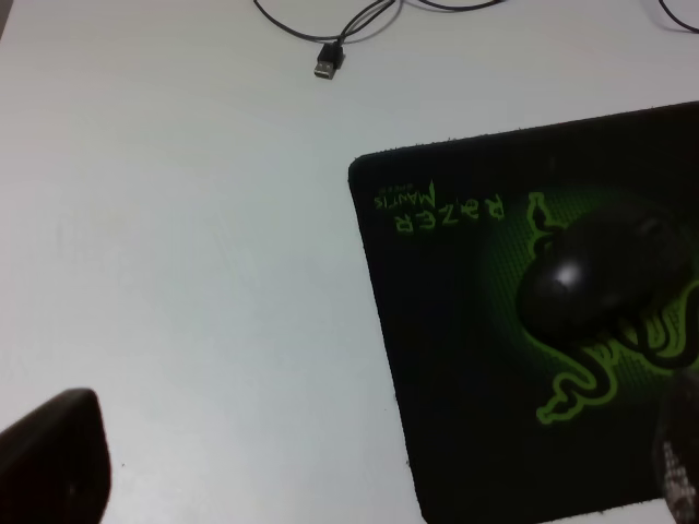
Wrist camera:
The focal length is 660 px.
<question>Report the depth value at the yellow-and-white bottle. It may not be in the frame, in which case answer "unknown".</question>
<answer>unknown</answer>
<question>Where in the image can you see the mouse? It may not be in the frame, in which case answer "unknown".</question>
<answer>595,274</answer>
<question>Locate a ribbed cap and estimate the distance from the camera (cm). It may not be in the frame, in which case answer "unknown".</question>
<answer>unknown</answer>
